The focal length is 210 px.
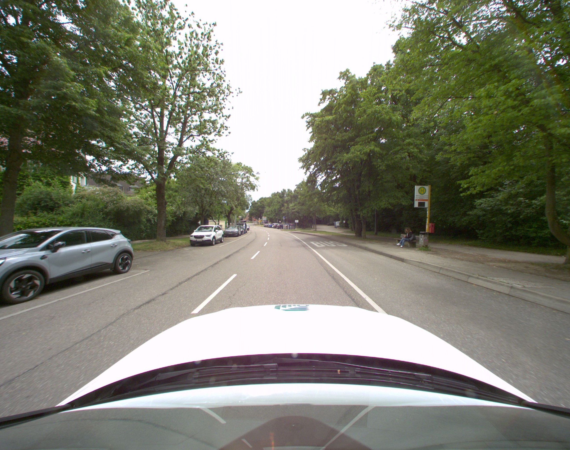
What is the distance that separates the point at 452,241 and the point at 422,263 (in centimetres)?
1255

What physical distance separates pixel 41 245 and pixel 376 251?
39.2 ft

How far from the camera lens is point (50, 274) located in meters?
4.94

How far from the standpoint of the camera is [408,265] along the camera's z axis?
773cm

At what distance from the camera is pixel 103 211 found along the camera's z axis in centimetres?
1523

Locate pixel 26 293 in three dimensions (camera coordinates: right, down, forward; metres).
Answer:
(-5.64, 1.47, 4.59)

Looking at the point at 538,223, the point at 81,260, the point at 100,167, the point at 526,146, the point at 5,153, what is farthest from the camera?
the point at 538,223

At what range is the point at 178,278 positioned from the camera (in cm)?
618

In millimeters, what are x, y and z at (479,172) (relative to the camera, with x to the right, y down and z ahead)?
(7320, -1958, 8216)

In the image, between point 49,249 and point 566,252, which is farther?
point 566,252

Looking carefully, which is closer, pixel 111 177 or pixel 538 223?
pixel 111 177

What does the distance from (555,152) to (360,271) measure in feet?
20.2

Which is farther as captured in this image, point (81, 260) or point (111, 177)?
point (111, 177)

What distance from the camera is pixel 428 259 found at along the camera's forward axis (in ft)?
25.8

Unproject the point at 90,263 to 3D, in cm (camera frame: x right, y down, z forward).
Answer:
(-557, 110, 599)

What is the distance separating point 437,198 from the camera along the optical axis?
19039mm

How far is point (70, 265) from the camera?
543 centimetres

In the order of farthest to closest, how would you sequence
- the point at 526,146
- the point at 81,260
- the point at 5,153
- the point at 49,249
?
the point at 5,153 > the point at 526,146 > the point at 81,260 > the point at 49,249

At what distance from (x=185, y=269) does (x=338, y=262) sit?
5650 millimetres

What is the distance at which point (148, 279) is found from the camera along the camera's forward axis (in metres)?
6.17

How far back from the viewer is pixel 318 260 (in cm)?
892

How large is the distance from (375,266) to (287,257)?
3914mm

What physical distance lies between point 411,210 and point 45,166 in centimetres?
2976
